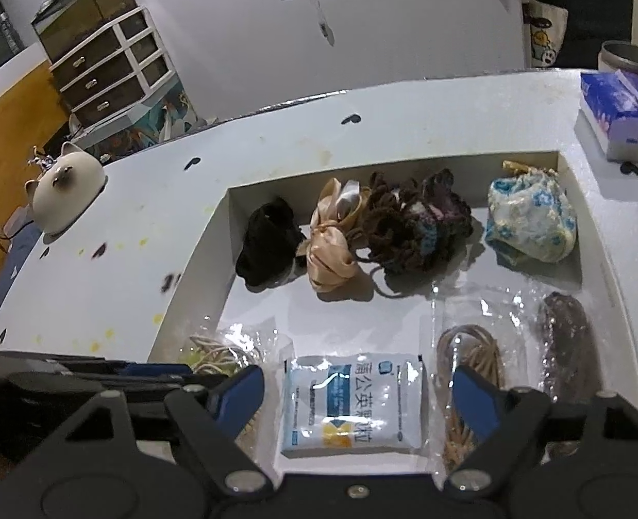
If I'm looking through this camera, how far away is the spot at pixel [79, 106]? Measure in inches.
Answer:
41.7
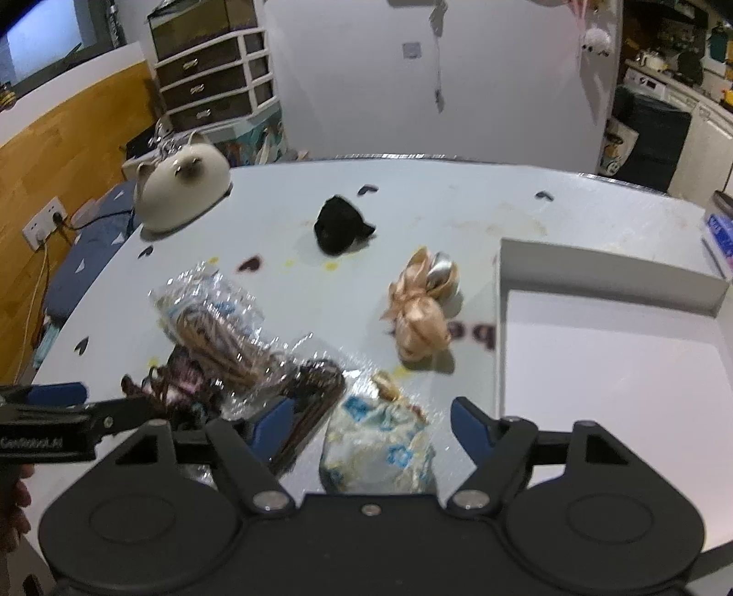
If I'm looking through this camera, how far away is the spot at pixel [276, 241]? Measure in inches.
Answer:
16.0
